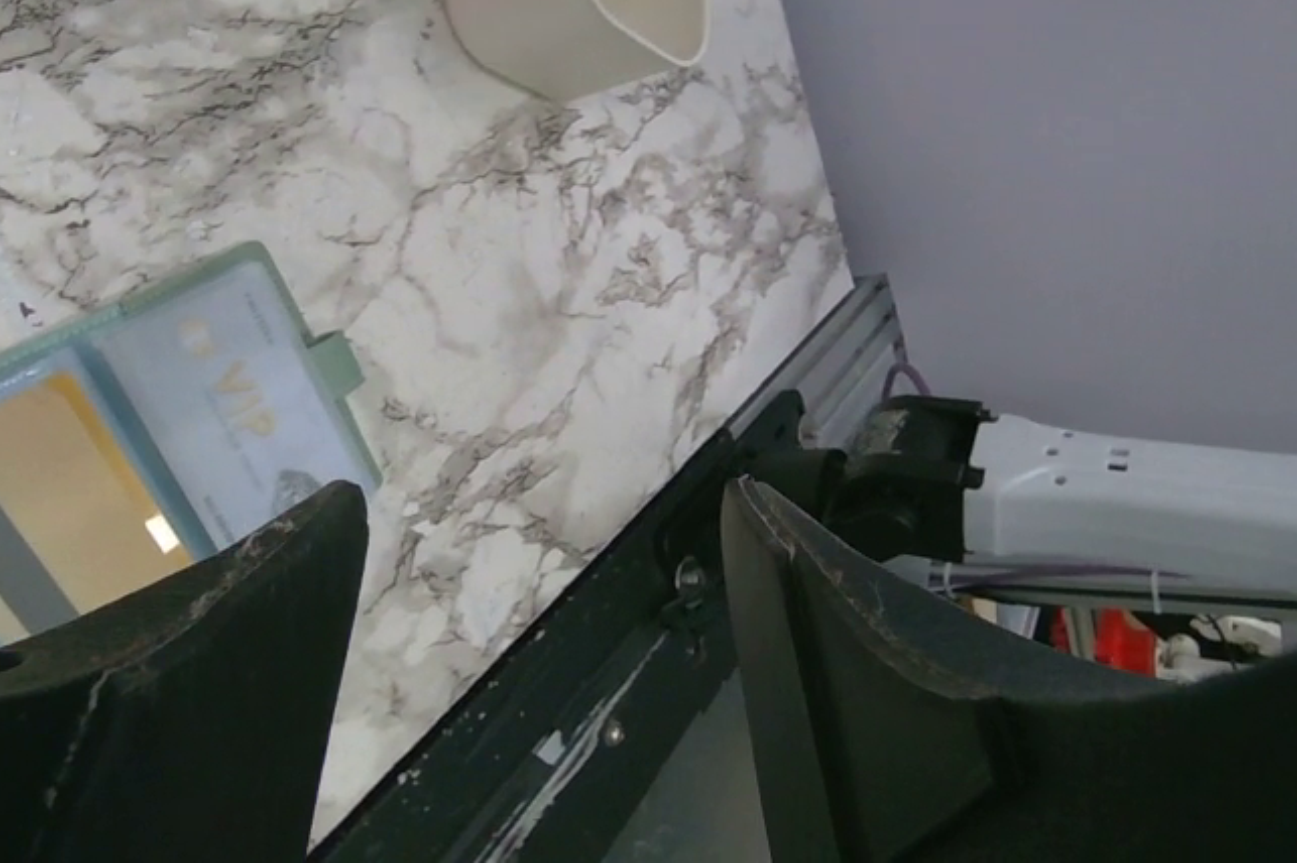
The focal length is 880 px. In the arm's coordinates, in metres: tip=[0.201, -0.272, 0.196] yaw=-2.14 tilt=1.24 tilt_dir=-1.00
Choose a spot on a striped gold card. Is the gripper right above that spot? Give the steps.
Striped gold card: at (29, 501)
Going straight down, the gripper lands at: (104, 516)
Offset right in the picture ≈ -0.019 m
Offset up in the picture ≈ 0.004 m
Picture right, in the arm's axes = (cos(yaw), sin(yaw)) = (cos(-2.14), sin(-2.14)) = (-0.539, -0.842)
Picture up, in the arm's axes = (-sin(yaw), cos(yaw)) = (0.842, -0.539)
Move = offset right · picture right + offset up · picture up = -0.019 · (-0.539, -0.842) + 0.004 · (0.842, -0.539) = (0.014, 0.014) m
Target = tip + move = (0.201, -0.272) + (0.014, 0.014) = (0.215, -0.258) m
Length of the move = √(0.014² + 0.014²) = 0.01980 m
Lined up (within 0.02 m)? 0.01980 < 0.02, so yes
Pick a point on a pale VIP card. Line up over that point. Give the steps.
Pale VIP card: at (220, 390)
Going straight down, the gripper lands at: (104, 516)
Offset right in the picture ≈ 0.029 m
Offset up in the picture ≈ 0.041 m
Picture right, in the arm's axes = (cos(yaw), sin(yaw)) = (cos(-2.14), sin(-2.14)) = (-0.539, -0.842)
Picture up, in the arm's axes = (-sin(yaw), cos(yaw)) = (0.842, -0.539)
Move = offset right · picture right + offset up · picture up = 0.029 · (-0.539, -0.842) + 0.041 · (0.842, -0.539) = (0.019, -0.047) m
Target = tip + move = (0.201, -0.272) + (0.019, -0.047) = (0.220, -0.319) m
Length of the move = √(0.019² + (-0.047)²) = 0.051 m
Lined up before the move (within 0.02 m)? 0.051 ≥ 0.02, so no
